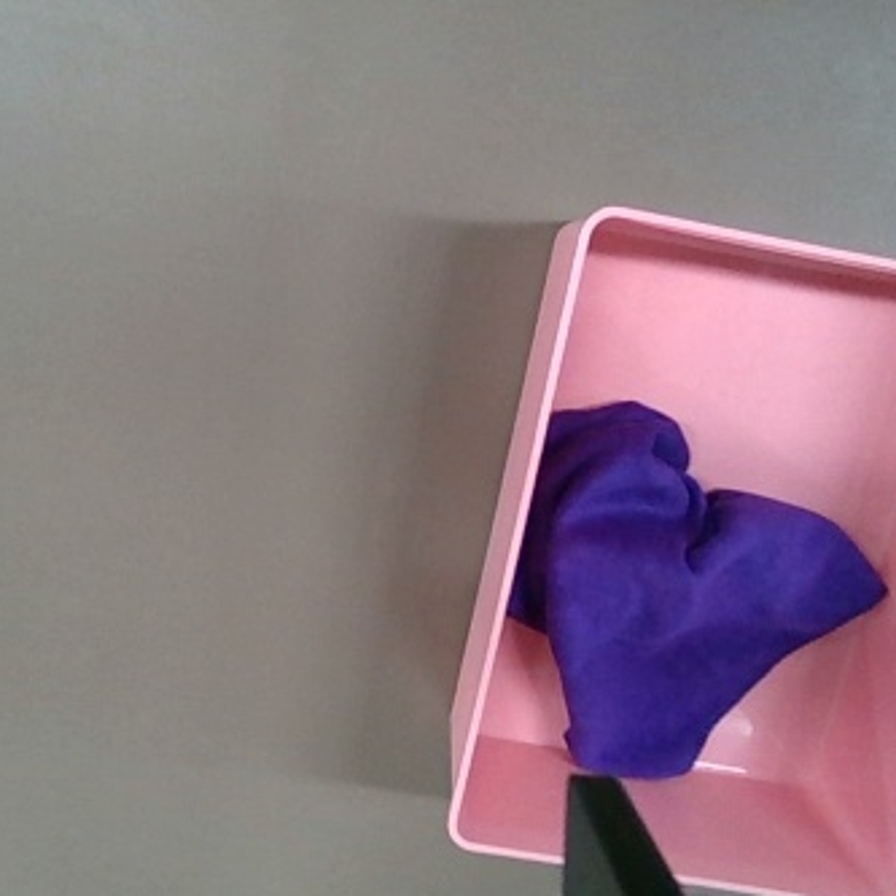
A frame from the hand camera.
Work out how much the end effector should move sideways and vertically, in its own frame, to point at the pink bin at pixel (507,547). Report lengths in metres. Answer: 0.095 to the right and 0.042 down
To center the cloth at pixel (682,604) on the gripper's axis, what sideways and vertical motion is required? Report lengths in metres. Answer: 0.197 to the right and 0.084 down
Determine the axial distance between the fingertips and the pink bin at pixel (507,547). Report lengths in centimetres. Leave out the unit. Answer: 33.1
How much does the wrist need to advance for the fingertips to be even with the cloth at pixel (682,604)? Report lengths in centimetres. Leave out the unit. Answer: 37.8
